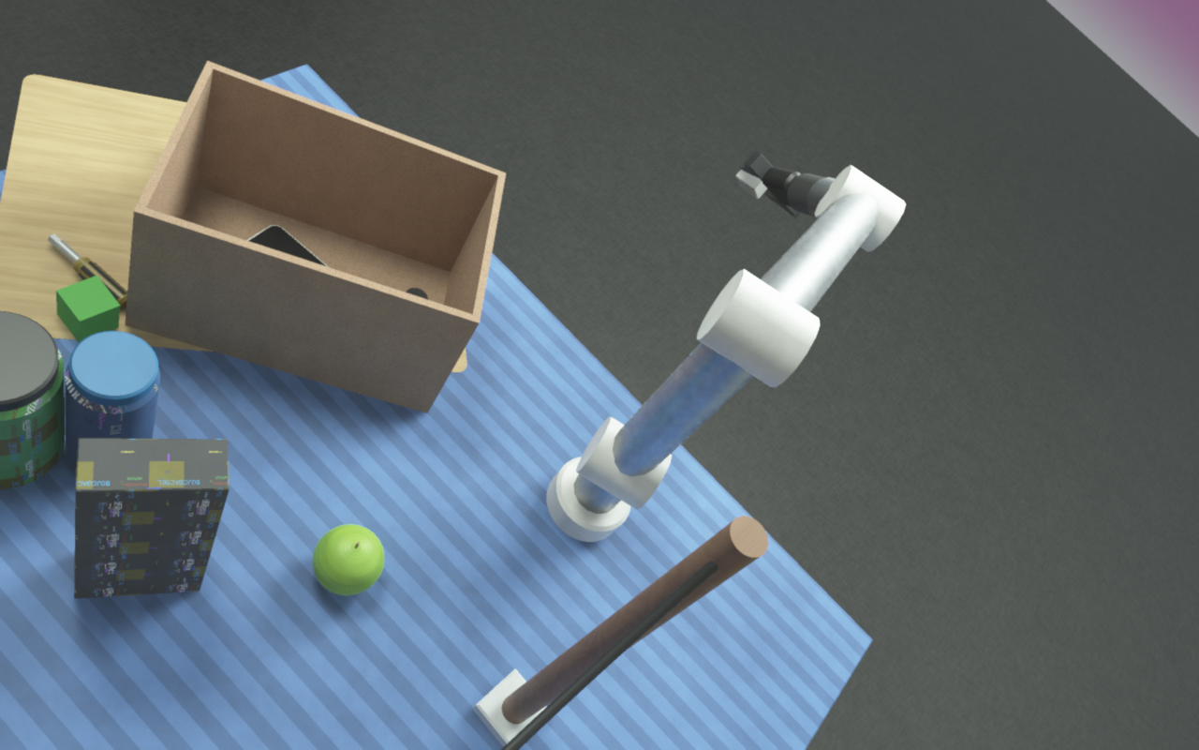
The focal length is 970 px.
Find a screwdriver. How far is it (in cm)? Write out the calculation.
Location: (90, 270)
Edge pixels: (47, 238), (126, 300)
Span in pixels = sqrt((126 - 47)**2 + (300 - 238)**2) = 100 px
True span ~ 9.9 cm
Distance = focal length * true span / span in pixels = 970 * 9.9 / 100 = 96.0 cm
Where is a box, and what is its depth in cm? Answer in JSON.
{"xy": [146, 514], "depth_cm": 68.0}
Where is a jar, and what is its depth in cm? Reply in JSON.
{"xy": [111, 389], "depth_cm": 73.8}
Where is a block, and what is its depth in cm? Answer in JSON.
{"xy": [87, 308], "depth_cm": 87.7}
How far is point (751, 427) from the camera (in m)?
2.289
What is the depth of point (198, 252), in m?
0.833
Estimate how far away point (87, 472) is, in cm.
64.0
